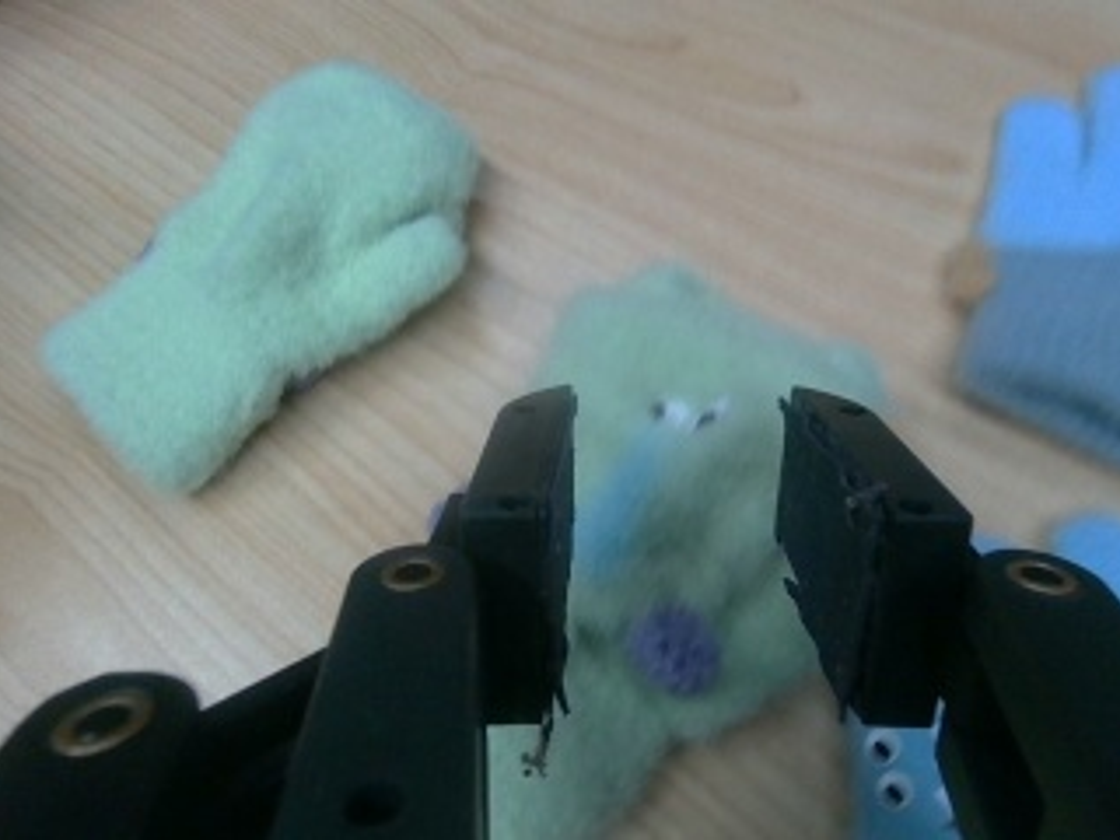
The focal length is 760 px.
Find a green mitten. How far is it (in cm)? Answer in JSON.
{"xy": [313, 246], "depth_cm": 17.7}
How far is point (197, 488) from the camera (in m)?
0.17
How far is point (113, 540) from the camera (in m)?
0.17
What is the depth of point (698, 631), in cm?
11.6
